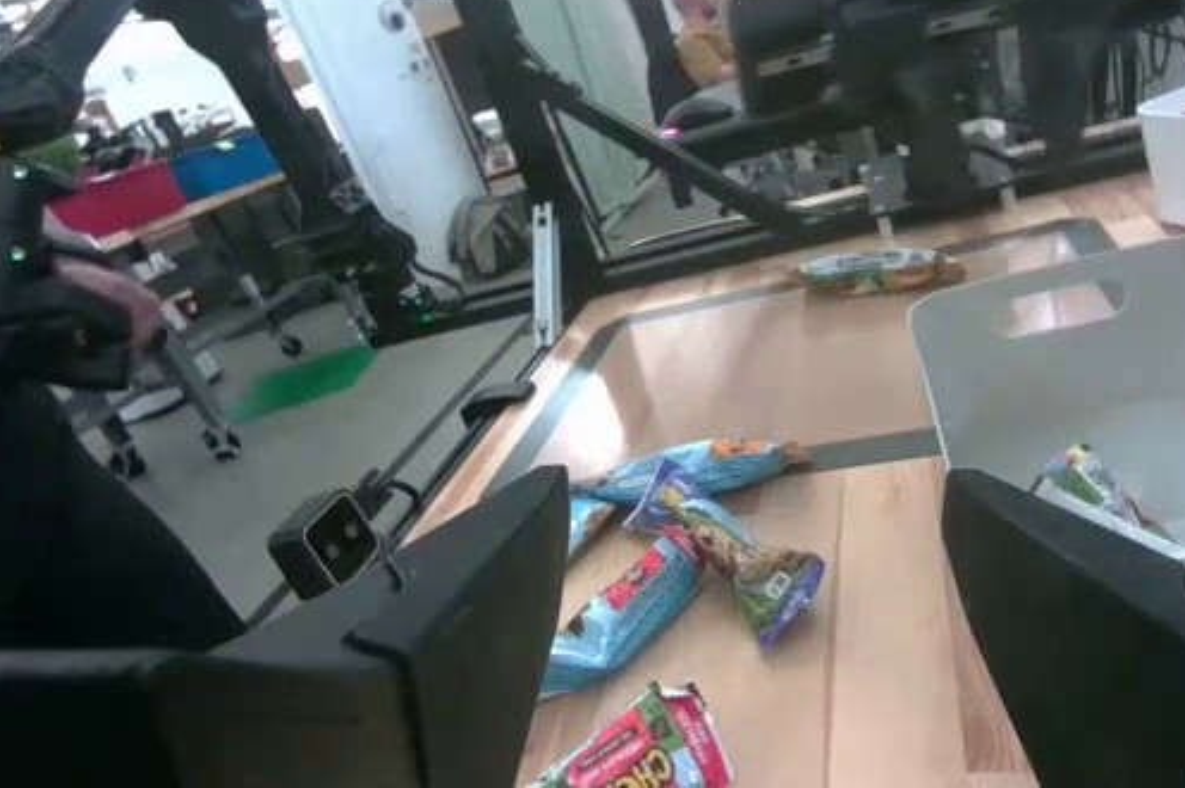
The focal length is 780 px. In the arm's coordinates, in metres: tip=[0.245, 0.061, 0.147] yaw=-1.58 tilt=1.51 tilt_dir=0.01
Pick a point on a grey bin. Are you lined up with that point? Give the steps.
Grey bin: at (1162, 383)
Where the gripper would land if lowered straight down: below the image
Error right in the image ~ 0.183 m
Error up in the image ~ 0.239 m
Image right, in the arm's axes = (cos(yaw), sin(yaw)) = (cos(-1.58), sin(-1.58)) = (-0.009, -1.000)
Image up, in the arm's axes = (-sin(yaw), cos(yaw)) = (1.000, -0.009)
Move = error right * image right + error up * image up = 0.183 * (-0.009, -1.000) + 0.239 * (1.000, -0.009) = (0.237, -0.185) m
Target = tip + move = (0.245, 0.061) + (0.237, -0.185) = (0.482, -0.124) m
Length of the move = sqrt(0.237**2 + (-0.185)**2) = 0.301 m
Lined up (within 0.02 m)? 0.301 >= 0.02, so no
